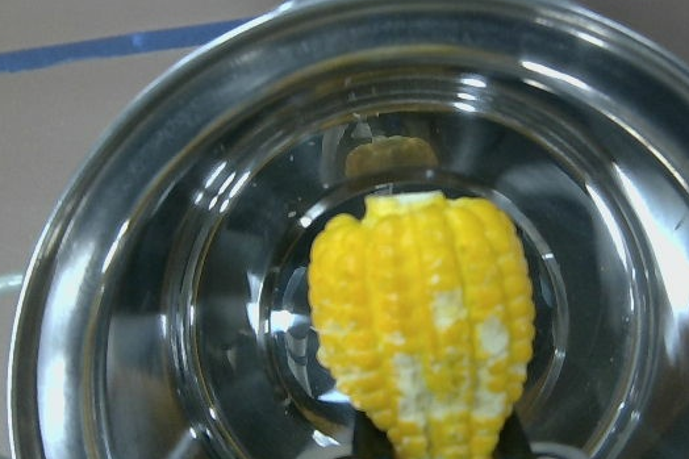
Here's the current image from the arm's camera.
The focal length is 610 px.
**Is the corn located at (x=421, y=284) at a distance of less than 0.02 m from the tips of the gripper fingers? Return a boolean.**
false

